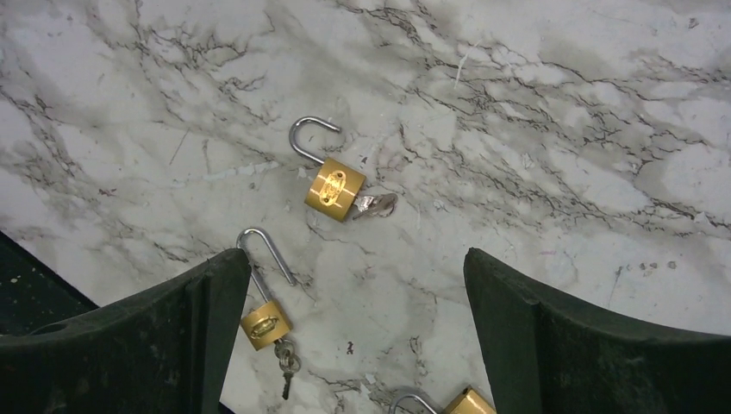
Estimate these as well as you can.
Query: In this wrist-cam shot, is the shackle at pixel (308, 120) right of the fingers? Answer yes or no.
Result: No
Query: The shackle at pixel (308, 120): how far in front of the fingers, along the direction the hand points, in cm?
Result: About 14.4 centimeters
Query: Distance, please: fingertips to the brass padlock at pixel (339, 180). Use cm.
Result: About 11.7 centimeters
